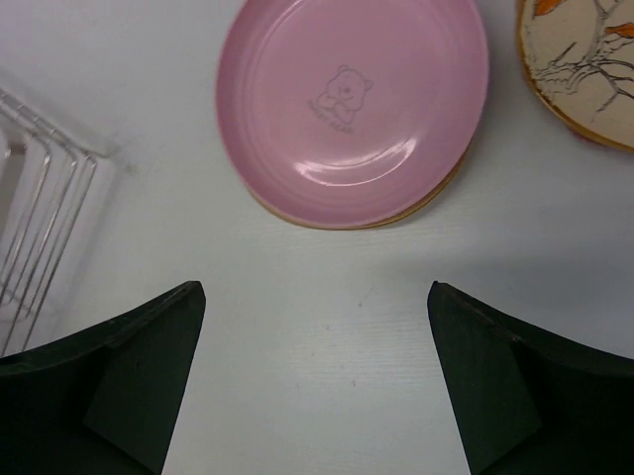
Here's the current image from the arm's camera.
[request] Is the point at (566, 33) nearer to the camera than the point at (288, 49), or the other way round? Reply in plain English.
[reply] Out of the point at (288, 49) and the point at (566, 33), closest to the camera is the point at (566, 33).
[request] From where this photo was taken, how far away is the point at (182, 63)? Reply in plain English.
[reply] The point at (182, 63) sits 37.1 cm from the camera.
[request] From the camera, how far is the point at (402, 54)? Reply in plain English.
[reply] The point at (402, 54) sits 27.3 cm from the camera.
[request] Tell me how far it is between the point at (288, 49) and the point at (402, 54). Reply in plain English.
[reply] In the real scene, the point at (288, 49) and the point at (402, 54) are separated by 9.1 cm, point to point.
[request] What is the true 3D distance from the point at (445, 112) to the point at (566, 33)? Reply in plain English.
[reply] Going straight from the point at (445, 112) to the point at (566, 33) covers 8.6 cm.
